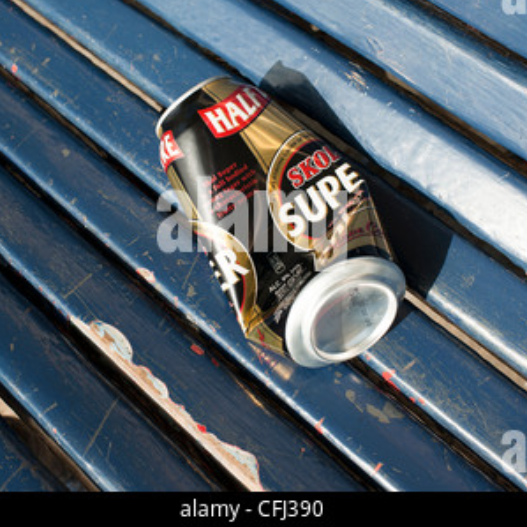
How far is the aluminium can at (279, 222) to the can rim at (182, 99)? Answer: 7.8 centimeters.
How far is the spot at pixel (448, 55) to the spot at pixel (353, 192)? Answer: 10.4 centimeters.
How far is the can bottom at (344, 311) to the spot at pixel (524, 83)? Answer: 15.4 centimeters.
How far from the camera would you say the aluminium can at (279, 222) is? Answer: 35.5 centimeters.
